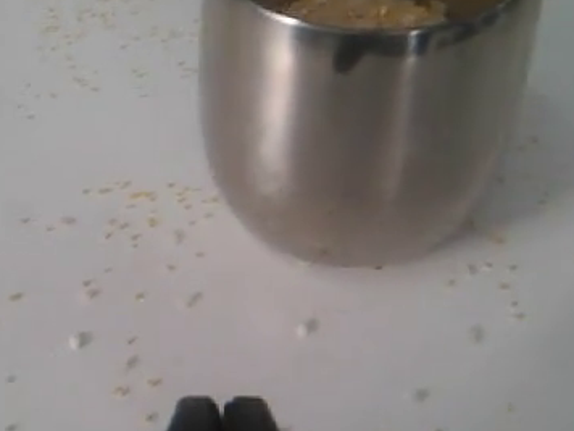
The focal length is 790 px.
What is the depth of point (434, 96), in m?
0.149
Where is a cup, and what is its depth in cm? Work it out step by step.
Position in the image: (357, 142)
Edges: (200, 79), (524, 79)
Size in pixels = 524 - 200 = 324 px
True size ~ 6.8 cm
Depth = focal length * true size / size in pixels = 790 * 6.8 / 324 = 16.6 cm
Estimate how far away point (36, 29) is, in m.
0.278
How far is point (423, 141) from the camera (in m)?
0.157
